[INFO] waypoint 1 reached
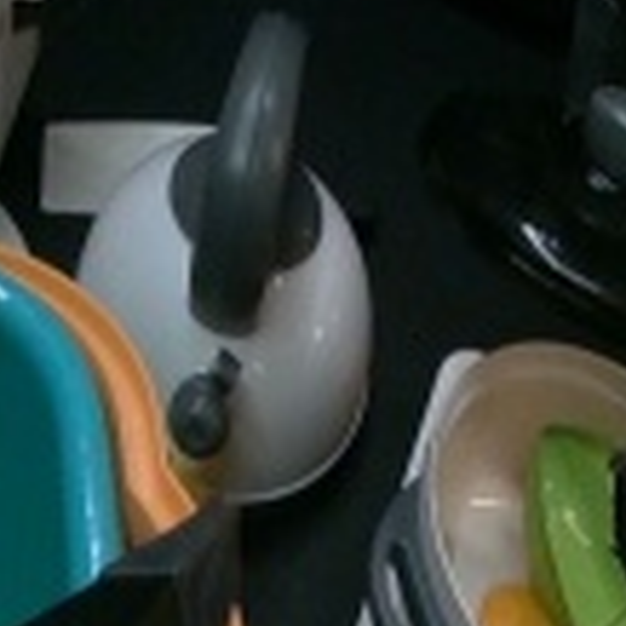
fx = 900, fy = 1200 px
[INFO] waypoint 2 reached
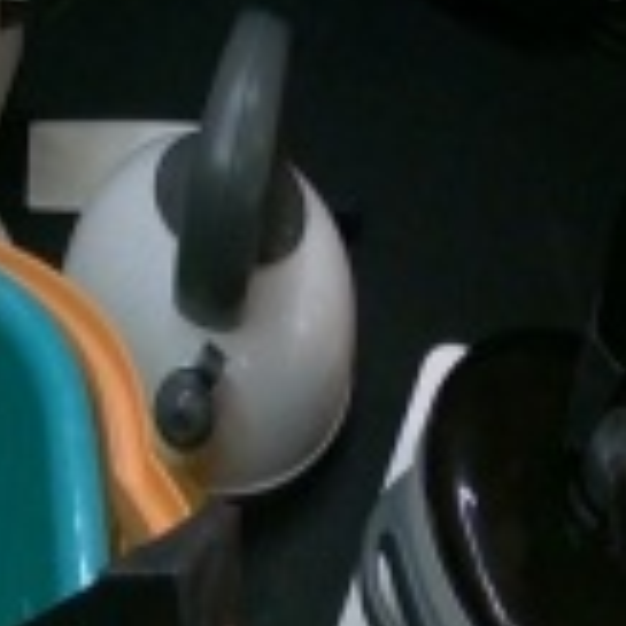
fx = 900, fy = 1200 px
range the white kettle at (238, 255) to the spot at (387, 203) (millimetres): 196
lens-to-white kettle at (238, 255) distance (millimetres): 291
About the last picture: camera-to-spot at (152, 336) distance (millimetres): 315
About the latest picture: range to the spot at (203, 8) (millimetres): 523
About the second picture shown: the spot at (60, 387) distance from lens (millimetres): 206
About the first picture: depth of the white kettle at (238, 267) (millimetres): 287
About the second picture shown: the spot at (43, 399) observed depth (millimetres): 206
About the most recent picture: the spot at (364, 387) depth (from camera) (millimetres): 403
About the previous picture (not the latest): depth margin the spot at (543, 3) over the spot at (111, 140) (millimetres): 142
